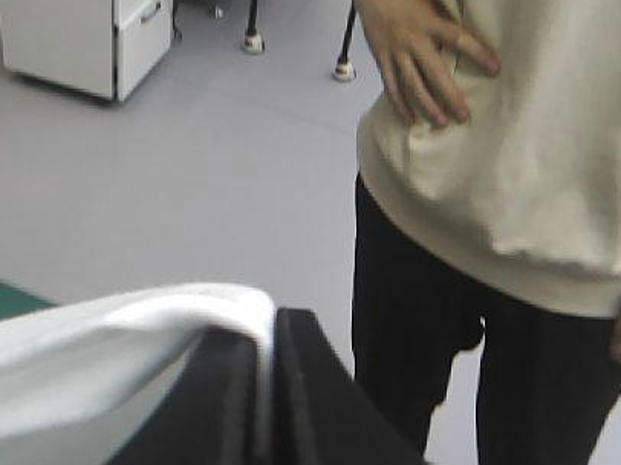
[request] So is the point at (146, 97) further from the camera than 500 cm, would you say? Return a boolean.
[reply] False
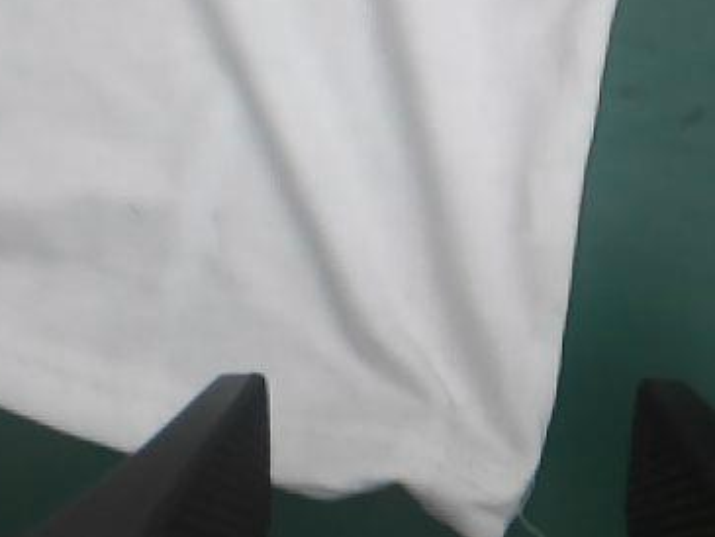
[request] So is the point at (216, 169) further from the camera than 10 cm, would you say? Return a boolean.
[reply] True
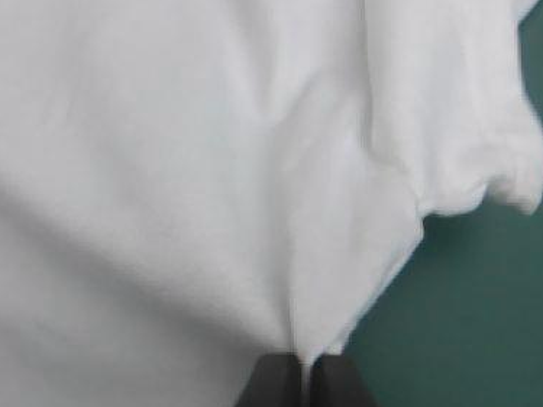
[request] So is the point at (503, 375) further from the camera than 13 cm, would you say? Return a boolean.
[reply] True
